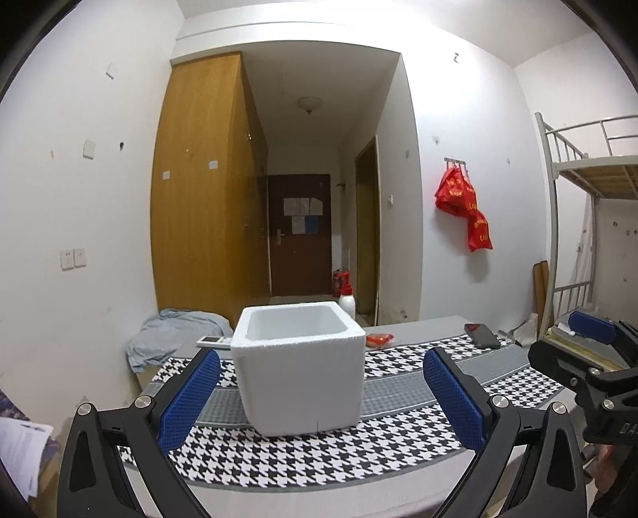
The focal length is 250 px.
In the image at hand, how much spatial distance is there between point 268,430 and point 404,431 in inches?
8.15

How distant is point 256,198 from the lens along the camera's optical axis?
2.705m

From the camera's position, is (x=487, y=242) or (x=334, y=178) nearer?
(x=487, y=242)

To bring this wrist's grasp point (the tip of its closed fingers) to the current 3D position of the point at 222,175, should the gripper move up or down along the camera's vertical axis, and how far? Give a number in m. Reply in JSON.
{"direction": "up", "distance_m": 0.691}

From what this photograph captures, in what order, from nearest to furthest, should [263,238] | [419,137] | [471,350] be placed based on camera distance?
[471,350]
[419,137]
[263,238]

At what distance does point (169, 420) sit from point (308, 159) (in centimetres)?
429.9

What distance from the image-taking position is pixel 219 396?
15.93 inches

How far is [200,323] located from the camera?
4.475 feet

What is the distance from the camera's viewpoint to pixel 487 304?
165.9 centimetres

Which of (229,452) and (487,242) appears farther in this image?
(487,242)

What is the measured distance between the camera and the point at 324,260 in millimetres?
4162

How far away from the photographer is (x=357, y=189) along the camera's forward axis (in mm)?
2931

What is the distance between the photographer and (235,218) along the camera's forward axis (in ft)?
5.668

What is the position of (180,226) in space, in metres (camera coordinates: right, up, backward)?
(-0.930, 0.340, -1.420)

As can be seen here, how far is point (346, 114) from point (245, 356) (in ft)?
10.383

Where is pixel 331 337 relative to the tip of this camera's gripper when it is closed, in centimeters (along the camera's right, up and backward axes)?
(1.4, -4.1, -17.2)

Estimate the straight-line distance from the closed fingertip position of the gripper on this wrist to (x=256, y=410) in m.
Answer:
0.238

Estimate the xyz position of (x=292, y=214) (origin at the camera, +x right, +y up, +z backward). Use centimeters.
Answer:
(-46.4, 104.7, -397.4)

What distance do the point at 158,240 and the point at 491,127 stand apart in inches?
108.78

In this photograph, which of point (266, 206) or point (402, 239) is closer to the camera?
point (402, 239)

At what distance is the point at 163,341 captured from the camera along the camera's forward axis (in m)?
1.123

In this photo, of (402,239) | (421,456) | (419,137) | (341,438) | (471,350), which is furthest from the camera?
(402,239)

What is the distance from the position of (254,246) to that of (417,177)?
1.807 metres

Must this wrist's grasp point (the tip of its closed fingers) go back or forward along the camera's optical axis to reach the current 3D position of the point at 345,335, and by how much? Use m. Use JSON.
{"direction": "forward", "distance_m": 0.176}

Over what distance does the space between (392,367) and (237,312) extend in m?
1.438

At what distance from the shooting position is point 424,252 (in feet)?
5.002

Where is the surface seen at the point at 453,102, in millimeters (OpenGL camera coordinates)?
(1047, 1378, -1358)
